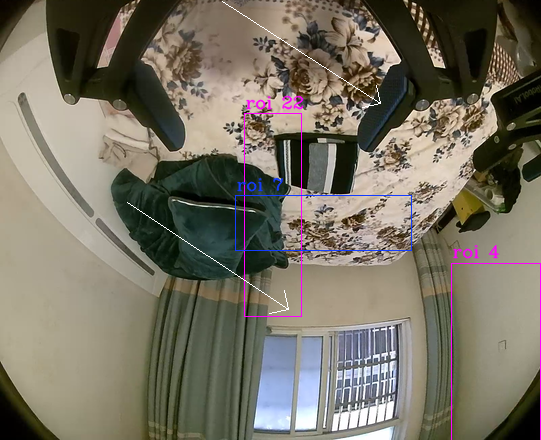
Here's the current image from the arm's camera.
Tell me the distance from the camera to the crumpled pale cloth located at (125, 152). Close to 0.678m.
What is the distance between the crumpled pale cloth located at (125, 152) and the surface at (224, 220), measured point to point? I'd say 0.515m.
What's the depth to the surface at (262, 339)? Roughly 1.200m from the viewpoint.
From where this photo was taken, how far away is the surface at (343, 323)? About 1.318m from the camera.
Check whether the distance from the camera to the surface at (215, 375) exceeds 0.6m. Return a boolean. true
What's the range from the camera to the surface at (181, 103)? It's roughly 0.611m from the lens.
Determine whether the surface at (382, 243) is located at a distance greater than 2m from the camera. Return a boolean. false
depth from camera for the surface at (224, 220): Around 0.765m.
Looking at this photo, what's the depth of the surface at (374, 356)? It's 1.262m away.
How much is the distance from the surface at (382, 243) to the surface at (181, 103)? They're about 1.301m apart.
